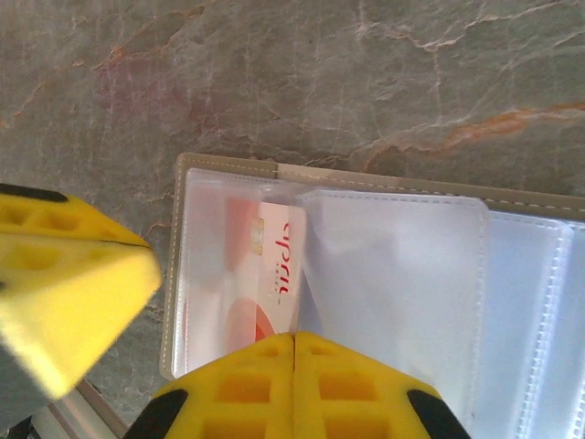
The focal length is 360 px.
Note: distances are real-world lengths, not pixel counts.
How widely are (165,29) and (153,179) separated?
7.6 centimetres

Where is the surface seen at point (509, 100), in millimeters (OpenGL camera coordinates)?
(59, 32, -97)

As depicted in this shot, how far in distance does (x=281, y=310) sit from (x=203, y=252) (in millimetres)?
60

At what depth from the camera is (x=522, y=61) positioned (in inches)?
3.78

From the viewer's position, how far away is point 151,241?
7.06 inches

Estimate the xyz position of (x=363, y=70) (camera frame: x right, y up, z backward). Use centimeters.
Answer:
(2.3, 4.9, -12.1)

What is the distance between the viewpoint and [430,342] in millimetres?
102

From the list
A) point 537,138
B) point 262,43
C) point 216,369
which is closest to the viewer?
point 216,369

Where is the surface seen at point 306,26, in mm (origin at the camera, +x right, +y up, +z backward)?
(4, 72, -134)

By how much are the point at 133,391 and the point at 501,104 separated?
0.672 ft

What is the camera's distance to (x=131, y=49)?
194 millimetres

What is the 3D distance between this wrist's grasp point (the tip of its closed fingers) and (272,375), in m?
0.024

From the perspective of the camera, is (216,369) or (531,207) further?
(531,207)

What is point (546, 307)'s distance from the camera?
0.090 meters

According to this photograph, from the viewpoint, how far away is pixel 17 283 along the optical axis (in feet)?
0.262

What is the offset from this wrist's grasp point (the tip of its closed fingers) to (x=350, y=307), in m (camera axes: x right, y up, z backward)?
(0.017, 0.006, -0.022)

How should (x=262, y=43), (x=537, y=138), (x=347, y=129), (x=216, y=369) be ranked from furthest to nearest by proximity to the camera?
(x=262, y=43)
(x=347, y=129)
(x=537, y=138)
(x=216, y=369)

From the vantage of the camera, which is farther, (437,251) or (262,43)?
(262,43)

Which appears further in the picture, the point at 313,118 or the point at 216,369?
the point at 313,118

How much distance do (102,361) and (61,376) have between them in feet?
0.425

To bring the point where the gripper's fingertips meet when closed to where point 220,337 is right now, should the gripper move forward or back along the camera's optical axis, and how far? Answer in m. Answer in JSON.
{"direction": "forward", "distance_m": 0.050}

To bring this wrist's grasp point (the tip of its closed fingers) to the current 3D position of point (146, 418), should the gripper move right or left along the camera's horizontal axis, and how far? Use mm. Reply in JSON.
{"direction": "left", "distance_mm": 24}

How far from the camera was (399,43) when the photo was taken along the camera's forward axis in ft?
0.375

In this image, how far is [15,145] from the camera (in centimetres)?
27.2

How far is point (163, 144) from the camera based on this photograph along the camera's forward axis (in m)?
0.176

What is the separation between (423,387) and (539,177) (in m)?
0.065
